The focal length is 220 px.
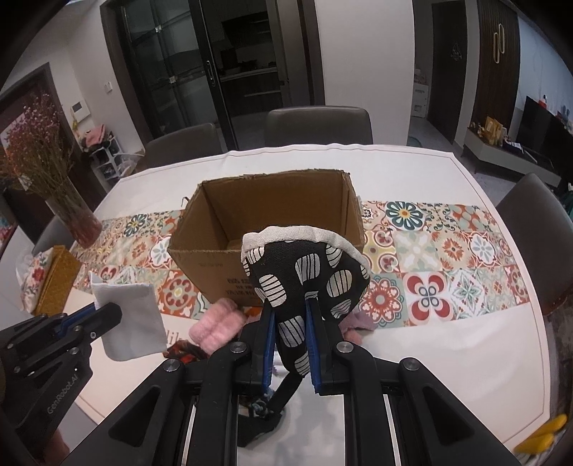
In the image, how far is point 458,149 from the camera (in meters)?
1.964

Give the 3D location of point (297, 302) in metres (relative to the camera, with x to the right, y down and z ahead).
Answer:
(0.004, 0.027, 0.106)

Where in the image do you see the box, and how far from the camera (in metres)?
[272, 219], 0.390 metres

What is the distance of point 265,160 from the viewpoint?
658mm

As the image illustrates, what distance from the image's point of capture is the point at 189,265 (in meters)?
0.258

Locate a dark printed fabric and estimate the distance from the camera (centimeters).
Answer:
(183,350), 29.7 centimeters

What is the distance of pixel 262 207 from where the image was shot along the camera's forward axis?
37.0 centimetres

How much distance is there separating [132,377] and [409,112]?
1.835 meters

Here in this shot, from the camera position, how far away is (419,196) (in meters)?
0.474

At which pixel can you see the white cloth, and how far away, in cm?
(131, 323), 14.0 cm

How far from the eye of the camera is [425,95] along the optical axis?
236.9 centimetres

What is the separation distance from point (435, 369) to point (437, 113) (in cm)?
357.1

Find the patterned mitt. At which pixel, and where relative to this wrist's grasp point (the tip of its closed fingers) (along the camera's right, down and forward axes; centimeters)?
(304, 269), offset (0.6, -2.5, -1.9)

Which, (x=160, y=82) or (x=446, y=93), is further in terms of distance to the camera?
(x=446, y=93)

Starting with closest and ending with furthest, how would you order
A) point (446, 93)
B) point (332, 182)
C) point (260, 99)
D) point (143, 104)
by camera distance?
point (332, 182) → point (143, 104) → point (446, 93) → point (260, 99)

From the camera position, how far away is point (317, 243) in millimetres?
111

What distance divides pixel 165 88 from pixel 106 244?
4.963 ft

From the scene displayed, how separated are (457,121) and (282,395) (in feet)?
10.517

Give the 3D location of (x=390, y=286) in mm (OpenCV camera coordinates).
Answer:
(171, 68, 344)

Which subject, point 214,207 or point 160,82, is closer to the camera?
point 214,207

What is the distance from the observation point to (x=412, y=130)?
2353mm
